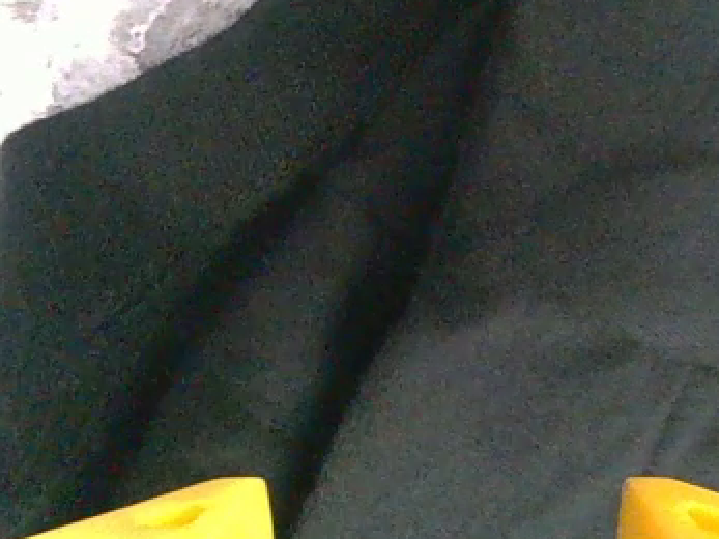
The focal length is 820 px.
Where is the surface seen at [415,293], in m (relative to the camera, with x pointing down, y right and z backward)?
(0.003, 0.008, -0.119)

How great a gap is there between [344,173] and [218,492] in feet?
0.143

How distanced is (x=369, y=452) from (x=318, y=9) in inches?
2.52

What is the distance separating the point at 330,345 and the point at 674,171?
6.1cm

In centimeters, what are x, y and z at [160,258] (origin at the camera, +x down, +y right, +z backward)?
(-0.2, -2.4, -10.3)

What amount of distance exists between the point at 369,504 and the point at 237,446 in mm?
24

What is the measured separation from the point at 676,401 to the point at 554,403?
2.7cm

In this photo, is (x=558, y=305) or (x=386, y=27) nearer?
(x=386, y=27)

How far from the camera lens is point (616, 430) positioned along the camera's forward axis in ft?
0.453

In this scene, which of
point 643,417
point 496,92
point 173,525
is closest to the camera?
point 173,525

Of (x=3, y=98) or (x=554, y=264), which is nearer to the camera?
(x=3, y=98)

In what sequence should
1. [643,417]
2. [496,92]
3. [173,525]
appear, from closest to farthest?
[173,525] < [496,92] < [643,417]

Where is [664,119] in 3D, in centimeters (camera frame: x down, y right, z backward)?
(-2.3, 4.7, -12.1)

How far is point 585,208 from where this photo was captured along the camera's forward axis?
4.87 inches

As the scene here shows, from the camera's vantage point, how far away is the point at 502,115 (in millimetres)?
113

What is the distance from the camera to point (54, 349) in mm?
104

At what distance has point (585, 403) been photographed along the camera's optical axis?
0.134 metres

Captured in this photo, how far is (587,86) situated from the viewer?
0.380ft

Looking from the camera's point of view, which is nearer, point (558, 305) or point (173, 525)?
point (173, 525)

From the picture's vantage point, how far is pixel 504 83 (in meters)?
0.112

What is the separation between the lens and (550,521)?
0.138m

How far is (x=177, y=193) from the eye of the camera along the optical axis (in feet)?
0.331
